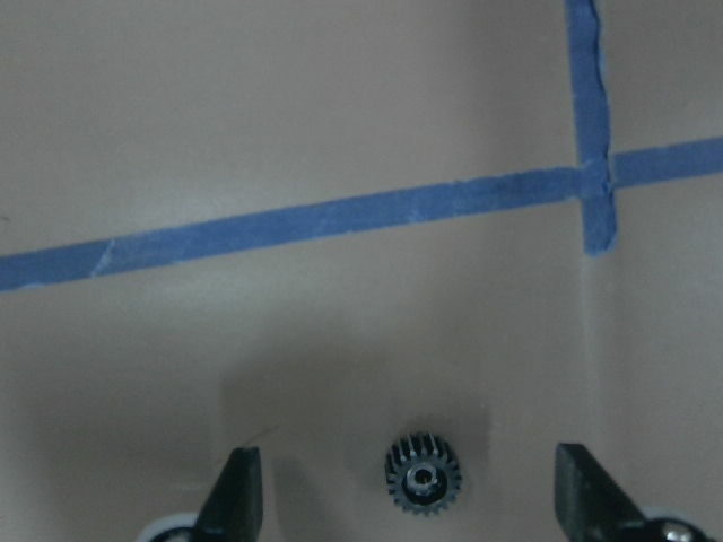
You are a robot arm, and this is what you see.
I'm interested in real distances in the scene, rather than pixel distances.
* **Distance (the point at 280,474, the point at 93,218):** 9.3cm.
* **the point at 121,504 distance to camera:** 16.0cm.
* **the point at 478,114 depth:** 14.4cm.
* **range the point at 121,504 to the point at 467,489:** 10.7cm.
